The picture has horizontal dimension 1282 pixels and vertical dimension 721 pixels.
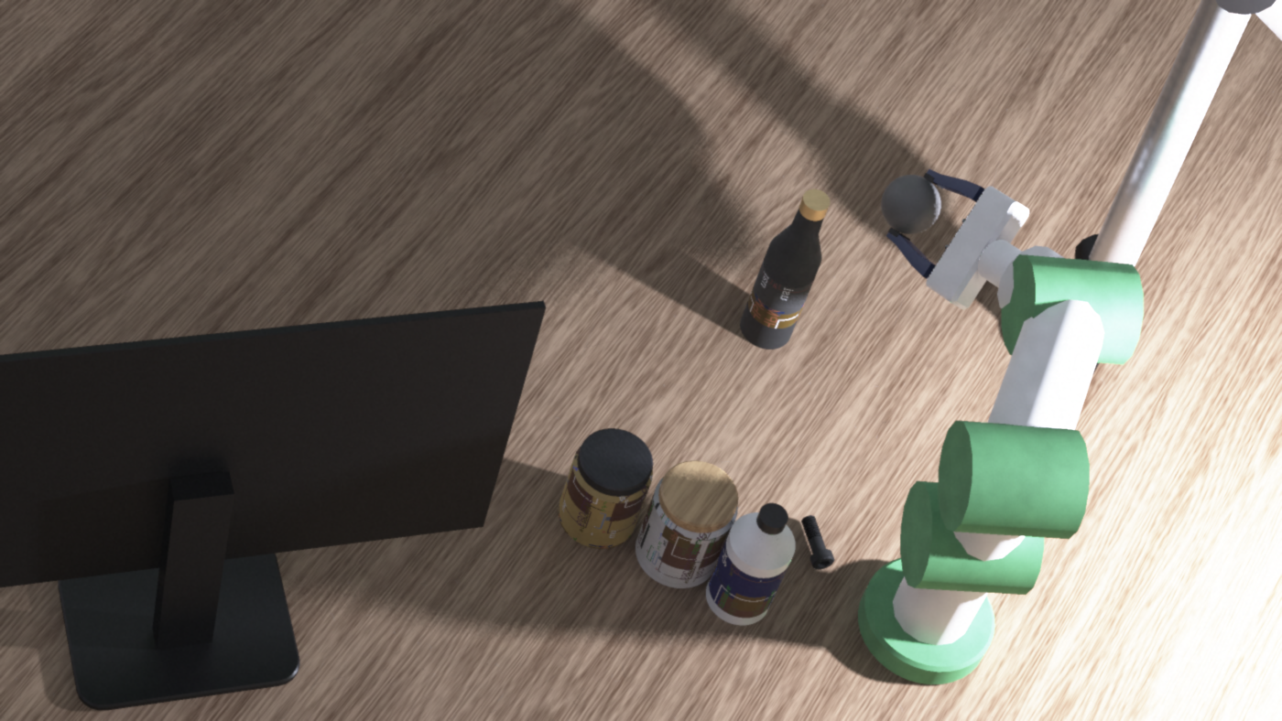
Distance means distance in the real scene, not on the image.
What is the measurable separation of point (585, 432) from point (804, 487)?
9.70 inches

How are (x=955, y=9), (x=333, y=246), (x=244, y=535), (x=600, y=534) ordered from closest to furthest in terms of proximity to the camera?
(x=244, y=535), (x=600, y=534), (x=333, y=246), (x=955, y=9)

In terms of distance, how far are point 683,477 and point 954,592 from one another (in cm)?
29.9

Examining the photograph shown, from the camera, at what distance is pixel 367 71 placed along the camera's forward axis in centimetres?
319.3

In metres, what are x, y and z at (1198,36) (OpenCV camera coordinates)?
(0.554, -0.322, 2.701)

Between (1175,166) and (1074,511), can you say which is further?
(1175,166)

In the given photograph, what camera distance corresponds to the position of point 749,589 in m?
2.787

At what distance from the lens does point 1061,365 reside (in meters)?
2.716

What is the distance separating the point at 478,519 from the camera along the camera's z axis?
105.91 inches

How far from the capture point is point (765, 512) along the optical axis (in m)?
2.738

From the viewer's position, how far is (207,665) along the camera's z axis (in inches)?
105.45

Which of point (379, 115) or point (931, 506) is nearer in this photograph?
point (931, 506)

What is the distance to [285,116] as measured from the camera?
3127 millimetres

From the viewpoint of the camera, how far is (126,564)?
258.4cm

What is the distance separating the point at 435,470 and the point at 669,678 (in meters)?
0.371

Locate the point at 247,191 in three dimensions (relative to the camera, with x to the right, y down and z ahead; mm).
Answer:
(-441, -190, 3052)

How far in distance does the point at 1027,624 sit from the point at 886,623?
0.177m
